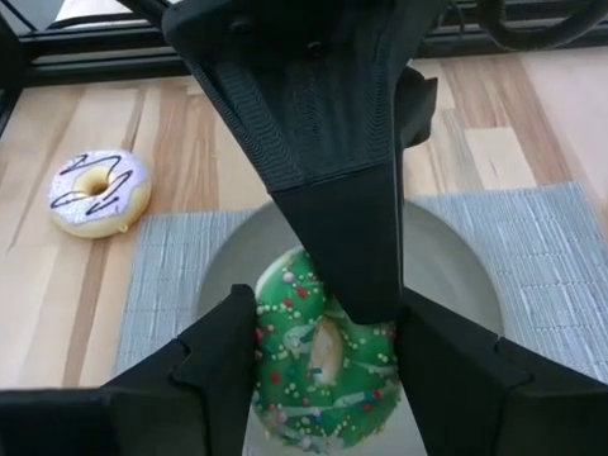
How far does the camera sit from the point at x=518, y=167 in millimetres?
358
Tell me: the point at x=565, y=112 or the point at x=324, y=253, which is nearer the camera?
point at x=324, y=253
Looking at this photo, what's the depth of the point at x=416, y=237 in millimetres?
306
Out of the point at x=342, y=272 and the point at x=483, y=278, which one is the farther away?
point at x=483, y=278
